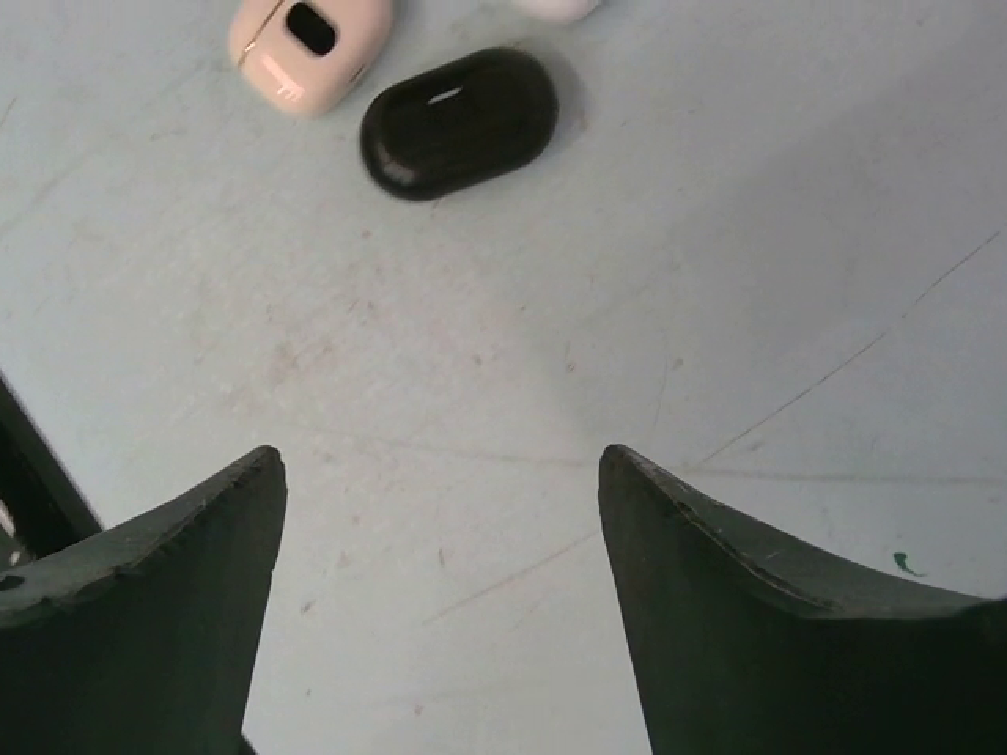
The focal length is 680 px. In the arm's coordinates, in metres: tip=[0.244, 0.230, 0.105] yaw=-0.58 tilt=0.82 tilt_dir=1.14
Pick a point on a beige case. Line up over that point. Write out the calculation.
Beige case: at (299, 77)
Where the gripper would land: (485, 407)
Error right in the picture ≈ -0.058 m
Error up in the picture ≈ 0.113 m
Picture right, in the arm's axes = (cos(yaw), sin(yaw)) = (cos(-0.58), sin(-0.58)) = (0.836, -0.548)
Picture up, in the arm's axes = (-sin(yaw), cos(yaw)) = (0.548, 0.836)
Move = error right × picture right + error up × picture up = -0.058 × (0.836, -0.548) + 0.113 × (0.548, 0.836) = (0.013, 0.126) m
Target = tip + move = (0.244, 0.230) + (0.013, 0.126) = (0.257, 0.356) m
Length of the move = √(0.013² + 0.126²) = 0.127 m
Lined up already (within 0.02 m)? 0.127 ≥ 0.02, so no
